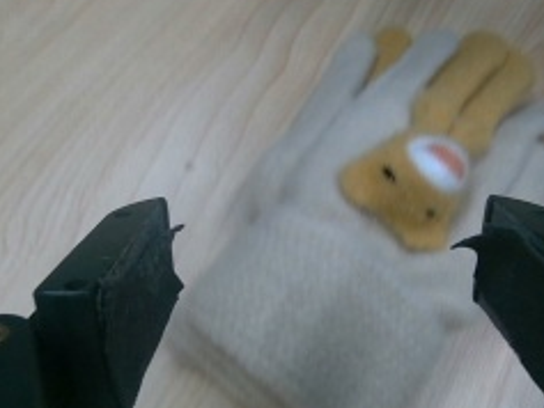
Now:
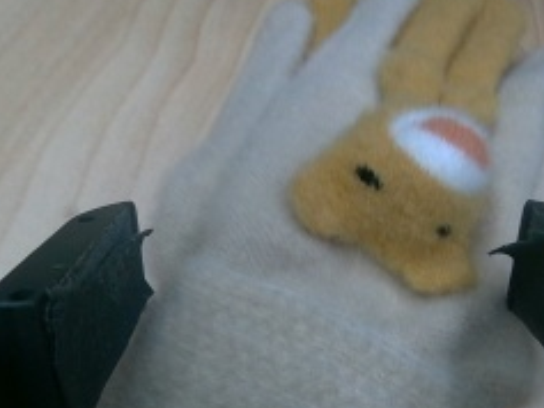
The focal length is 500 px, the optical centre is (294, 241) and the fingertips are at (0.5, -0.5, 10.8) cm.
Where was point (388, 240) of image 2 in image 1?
[395, 213]
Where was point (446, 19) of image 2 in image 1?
[471, 70]
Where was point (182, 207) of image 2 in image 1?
[272, 175]
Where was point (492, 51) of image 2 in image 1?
[499, 99]
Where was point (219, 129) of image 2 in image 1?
[296, 125]
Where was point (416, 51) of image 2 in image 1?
[442, 93]
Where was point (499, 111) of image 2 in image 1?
[493, 142]
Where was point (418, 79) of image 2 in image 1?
[438, 114]
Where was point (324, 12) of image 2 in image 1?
[385, 48]
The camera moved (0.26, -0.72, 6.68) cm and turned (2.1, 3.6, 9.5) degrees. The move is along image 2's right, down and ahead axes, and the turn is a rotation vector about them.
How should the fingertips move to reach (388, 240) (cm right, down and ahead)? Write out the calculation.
Match in image 1: (395, 213)
Lens distortion: small
Without the rotation = (395, 213) rotated by (-2.1, -3.6, -9.5) degrees = (358, 218)
Shift in x = 358 - 388 = -30 px
Pixels from centre = 358 - 294 = 64 px
Depth = (focal length * move right - pixels from centre * move ahead) / shift = (500 * 0.26 - 64 * 6.68) / (-30) = (130 - 427.52) / (-30) = -297.52 / (-30) = 9.9 cm
Right of the camera = (x - centre x) * depth / focal length = (388 - 294) * 9.9 / 500 = 1.9 cm
Down from the camera = (y - centre y) * depth / focal length = (240 - 241) * 9.9 / 500 = 0.0 cm
From the fingertips = (right, down, depth) - fingertips = (1.9, 0.0, 9.9) - (0.5, -0.5, 10.8) = (1.4, 0.5, -0.9) cm
Would the fingertips close on that exact spot? yes
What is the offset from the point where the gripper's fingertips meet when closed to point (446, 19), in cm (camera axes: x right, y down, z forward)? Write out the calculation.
Match in image 1: (471, 70)
Lens distortion: small
Without the rotation = (471, 70) rotated by (-2.1, -3.6, -9.5) degrees = (407, 70)
Shift in y = 70 - 19 = 51 px
Pixels from centre = 70 - 241 = -171 px
Depth = (focal length * move down - pixels from centre * move ahead) / shift = (500 * (-0.72) - (-171) * 6.68) / 51 = (-360 - (-1142.28)) / 51 = 782.28 / 51 = 15.3 cm
Right of the camera = (x - centre x) * depth / focal length = (446 - 294) * 15.3 / 500 = 4.7 cm
Down from the camera = (y - centre y) * depth / focal length = (19 - 241) * 15.3 / 500 = -6.8 cm
From the fingertips = (right, down, depth) - fingertips = (4.7, -6.8, 15.3) - (0.5, -0.5, 10.8) = (4.2, -6.3, 4.5) cm
Would the fingertips close on that exact spot? no
